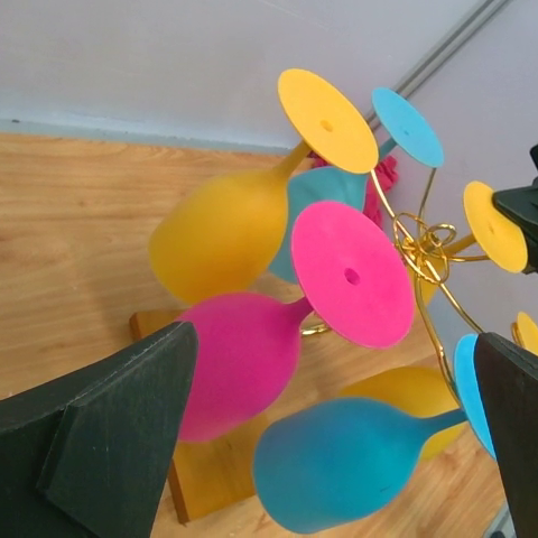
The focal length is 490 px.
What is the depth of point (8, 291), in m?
0.447
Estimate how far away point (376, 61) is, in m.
0.835
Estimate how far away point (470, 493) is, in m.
0.739
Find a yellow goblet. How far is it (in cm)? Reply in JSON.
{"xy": [219, 235], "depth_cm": 32.4}
